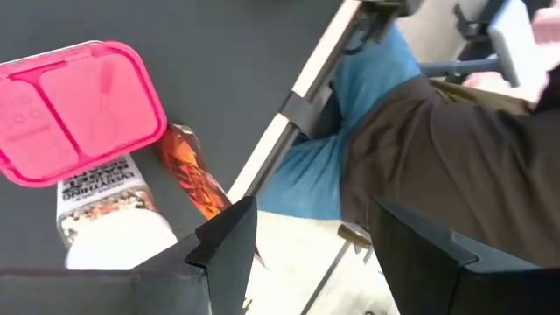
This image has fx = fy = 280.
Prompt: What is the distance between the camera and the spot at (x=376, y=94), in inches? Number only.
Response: 23.5

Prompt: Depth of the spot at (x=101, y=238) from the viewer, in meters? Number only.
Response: 0.126

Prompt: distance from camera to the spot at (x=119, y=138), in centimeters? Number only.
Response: 13.4

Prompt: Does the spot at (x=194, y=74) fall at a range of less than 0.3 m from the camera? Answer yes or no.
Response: yes

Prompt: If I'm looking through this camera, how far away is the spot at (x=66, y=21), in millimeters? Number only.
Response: 168

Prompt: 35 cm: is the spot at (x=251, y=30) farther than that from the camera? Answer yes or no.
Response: no

